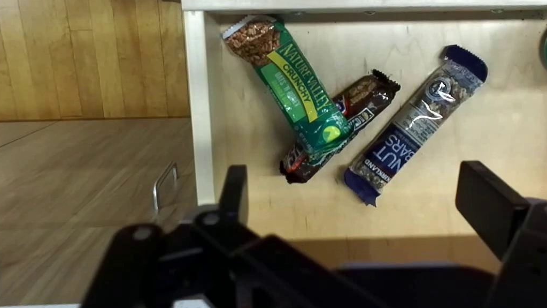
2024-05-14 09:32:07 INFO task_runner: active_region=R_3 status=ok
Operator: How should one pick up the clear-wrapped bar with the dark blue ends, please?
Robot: Grip it gently around the middle.
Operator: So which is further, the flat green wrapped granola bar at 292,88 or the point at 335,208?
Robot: point at 335,208
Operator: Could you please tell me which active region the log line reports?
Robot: The log line reports the active region as R_3.
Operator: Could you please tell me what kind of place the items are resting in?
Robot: They are lying in an open drawer with a light wooden bottom.
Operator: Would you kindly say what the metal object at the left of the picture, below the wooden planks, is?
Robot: It is a curved metal handle on a wood-grain front.
